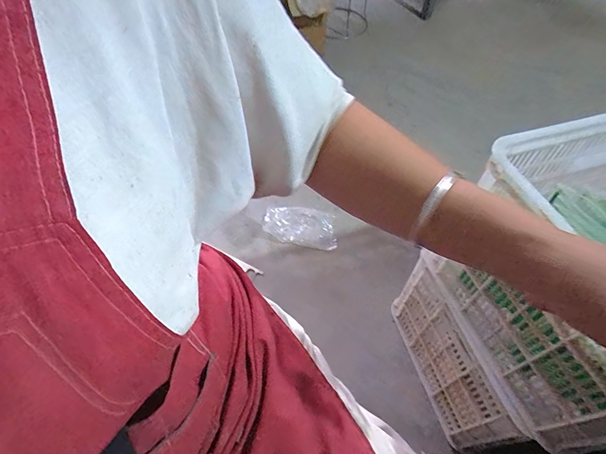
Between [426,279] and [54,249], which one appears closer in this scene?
[54,249]

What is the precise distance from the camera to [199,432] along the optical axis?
30.5 centimetres

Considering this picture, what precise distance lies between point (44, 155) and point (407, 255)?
44.09 inches

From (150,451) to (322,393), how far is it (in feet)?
0.652

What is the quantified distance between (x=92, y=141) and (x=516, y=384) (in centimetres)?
72.7

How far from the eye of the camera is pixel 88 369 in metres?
0.164

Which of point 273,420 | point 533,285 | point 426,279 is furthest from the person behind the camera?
point 426,279

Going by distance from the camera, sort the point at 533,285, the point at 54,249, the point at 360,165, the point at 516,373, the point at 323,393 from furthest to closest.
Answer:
the point at 516,373 > the point at 323,393 > the point at 360,165 > the point at 533,285 > the point at 54,249

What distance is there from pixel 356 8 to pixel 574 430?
6.782ft

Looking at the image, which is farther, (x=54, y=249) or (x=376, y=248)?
(x=376, y=248)

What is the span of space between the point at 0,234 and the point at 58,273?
2.4 centimetres

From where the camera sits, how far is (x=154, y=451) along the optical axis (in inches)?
9.94

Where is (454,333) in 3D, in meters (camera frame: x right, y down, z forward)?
(0.324, 0.227, 0.772)

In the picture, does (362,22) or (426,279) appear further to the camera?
(362,22)

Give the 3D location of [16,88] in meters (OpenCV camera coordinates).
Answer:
(-0.103, -0.050, 0.130)

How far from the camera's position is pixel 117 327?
0.165m

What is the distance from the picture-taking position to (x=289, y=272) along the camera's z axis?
1.151 m

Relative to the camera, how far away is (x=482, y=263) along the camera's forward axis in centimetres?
26.6

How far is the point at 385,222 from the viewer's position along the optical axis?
0.319 m

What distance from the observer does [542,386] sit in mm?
570

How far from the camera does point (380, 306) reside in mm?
1078

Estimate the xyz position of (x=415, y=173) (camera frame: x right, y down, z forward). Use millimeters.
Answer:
(87, -41, 281)

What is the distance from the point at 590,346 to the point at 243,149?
0.525 m
